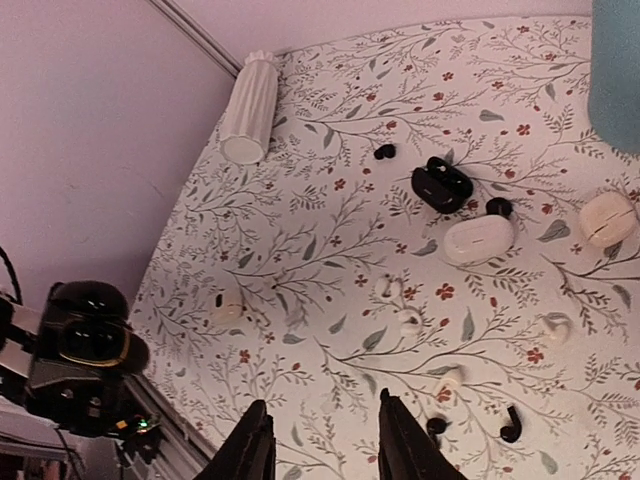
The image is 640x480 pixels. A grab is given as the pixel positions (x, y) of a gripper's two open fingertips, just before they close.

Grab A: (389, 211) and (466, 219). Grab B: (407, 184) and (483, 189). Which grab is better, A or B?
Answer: B

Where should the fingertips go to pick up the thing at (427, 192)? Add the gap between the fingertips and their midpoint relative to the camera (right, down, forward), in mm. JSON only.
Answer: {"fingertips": [[421, 212], [463, 166]], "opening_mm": 68, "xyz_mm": [128, -51, 342]}

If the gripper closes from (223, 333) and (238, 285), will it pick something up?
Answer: Yes

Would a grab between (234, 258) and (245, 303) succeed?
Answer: No

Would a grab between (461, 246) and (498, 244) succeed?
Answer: No

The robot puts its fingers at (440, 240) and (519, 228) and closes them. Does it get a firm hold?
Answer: Yes

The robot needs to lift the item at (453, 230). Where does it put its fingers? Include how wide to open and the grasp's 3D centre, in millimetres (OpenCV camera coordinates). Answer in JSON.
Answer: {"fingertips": [[439, 248], [521, 242]], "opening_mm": 81, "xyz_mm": [149, 7, 298]}

